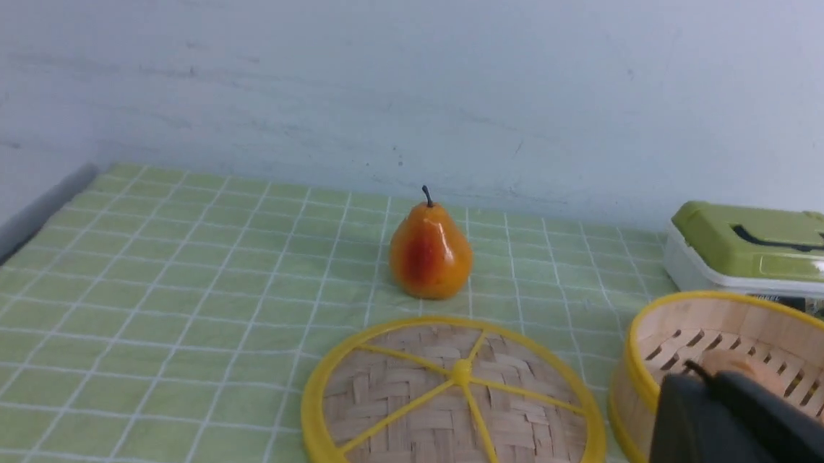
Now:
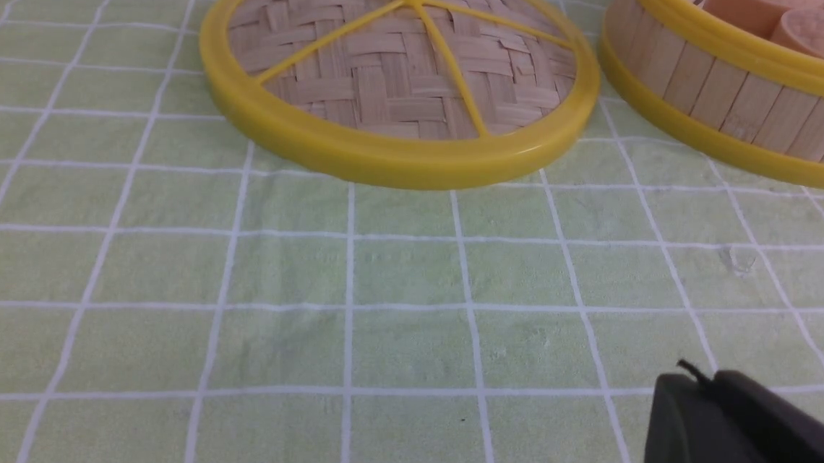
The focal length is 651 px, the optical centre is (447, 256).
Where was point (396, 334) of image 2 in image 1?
out of view
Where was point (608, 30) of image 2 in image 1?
[615, 395]
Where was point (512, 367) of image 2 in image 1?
out of view
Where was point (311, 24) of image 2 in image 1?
[385, 400]
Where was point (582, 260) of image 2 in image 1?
out of view
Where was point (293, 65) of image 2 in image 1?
[369, 438]
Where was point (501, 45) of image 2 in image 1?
[526, 419]
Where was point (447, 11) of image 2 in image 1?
[486, 388]
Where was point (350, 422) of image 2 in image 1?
out of view
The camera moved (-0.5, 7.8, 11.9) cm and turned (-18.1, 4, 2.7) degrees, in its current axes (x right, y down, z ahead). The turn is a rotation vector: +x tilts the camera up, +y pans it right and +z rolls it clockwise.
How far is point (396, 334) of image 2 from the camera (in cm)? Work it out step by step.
Match in image 1: out of view, so can't triangulate
Depth by eye ≈ 24.7 cm
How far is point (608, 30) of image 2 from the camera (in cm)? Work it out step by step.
Match in image 1: (615, 395)
Lens distortion: small
Corrected for the turn = (615, 395) rotated by (18.1, -4, -2.7) degrees = (566, 180)
Shift in y = 180 - 30 = 150 px
Pixels from centre = 180 - 256 = -76 px
Depth = (focal length × move down - pixels from centre × move ahead) / shift = (651 × 7.8 - (-76) × 11.9) / 150 = (5077.8 - (-904.4)) / 150 = 5982.2 / 150 = 39.9 cm
